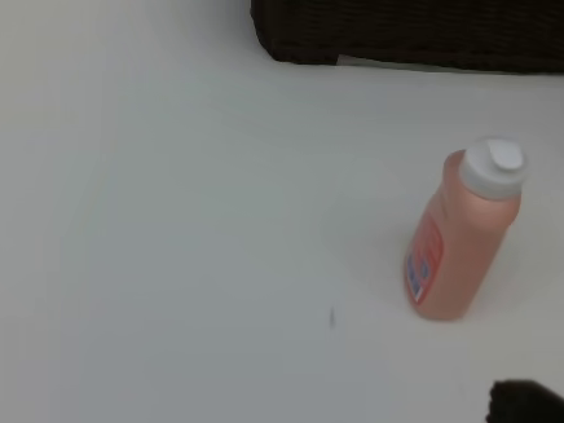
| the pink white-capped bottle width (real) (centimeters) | 3.9 |
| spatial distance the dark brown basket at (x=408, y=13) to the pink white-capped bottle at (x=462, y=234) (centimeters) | 18.5 |
